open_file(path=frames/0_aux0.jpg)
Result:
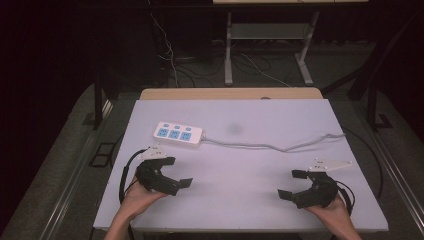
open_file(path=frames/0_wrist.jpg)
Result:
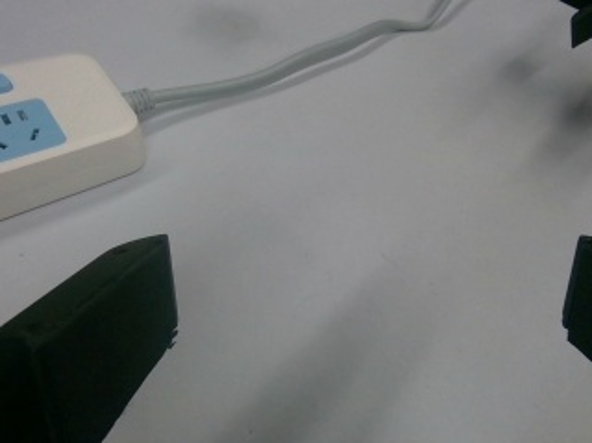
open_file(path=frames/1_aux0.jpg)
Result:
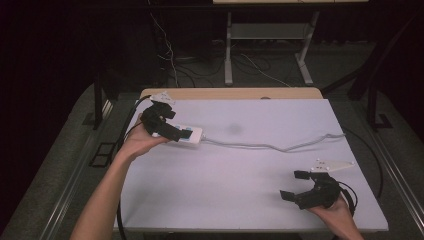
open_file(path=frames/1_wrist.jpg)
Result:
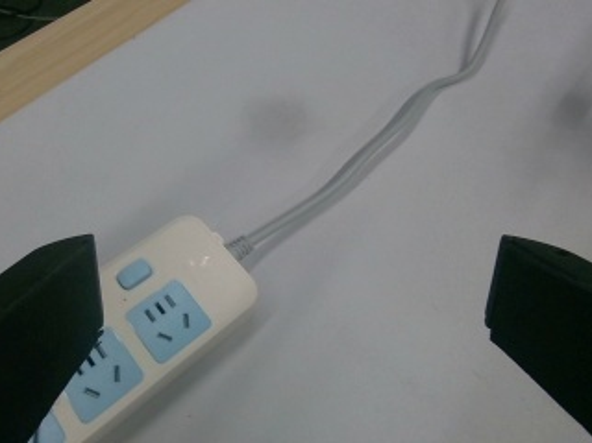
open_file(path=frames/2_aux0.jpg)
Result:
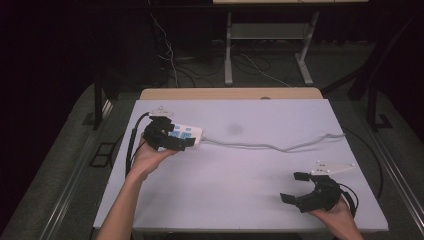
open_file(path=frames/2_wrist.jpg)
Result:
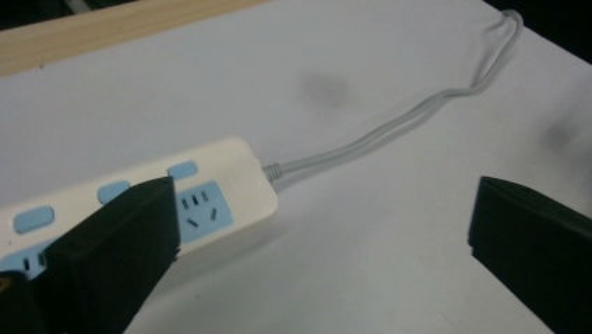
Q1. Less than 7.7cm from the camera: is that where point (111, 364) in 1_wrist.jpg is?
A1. No.

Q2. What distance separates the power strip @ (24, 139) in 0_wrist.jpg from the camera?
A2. 18.5cm.

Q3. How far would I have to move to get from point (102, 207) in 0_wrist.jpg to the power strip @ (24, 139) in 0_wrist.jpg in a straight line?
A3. That's roughly 4.3cm.

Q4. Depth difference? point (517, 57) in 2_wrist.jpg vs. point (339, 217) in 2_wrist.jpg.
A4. Point (517, 57) in 2_wrist.jpg sits 17.5cm further back.

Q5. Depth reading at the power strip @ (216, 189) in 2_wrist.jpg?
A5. It's about 19.9cm away.

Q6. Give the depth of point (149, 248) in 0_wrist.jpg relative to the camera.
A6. Depth: 8.2cm.

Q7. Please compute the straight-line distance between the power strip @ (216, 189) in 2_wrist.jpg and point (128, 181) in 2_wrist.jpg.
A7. Looks like 5.7cm.

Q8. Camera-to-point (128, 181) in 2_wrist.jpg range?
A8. It's 19.3cm away.

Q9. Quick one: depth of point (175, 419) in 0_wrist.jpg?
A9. Approximately 15.6cm.

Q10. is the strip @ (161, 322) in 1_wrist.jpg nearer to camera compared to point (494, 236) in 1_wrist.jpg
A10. Yes.

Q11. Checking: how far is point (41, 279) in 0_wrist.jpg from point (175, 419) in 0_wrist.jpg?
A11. Around 8.4cm, point to point.

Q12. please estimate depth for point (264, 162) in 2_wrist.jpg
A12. About 25.3cm.

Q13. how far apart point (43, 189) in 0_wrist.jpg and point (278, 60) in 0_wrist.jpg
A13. 18.2cm

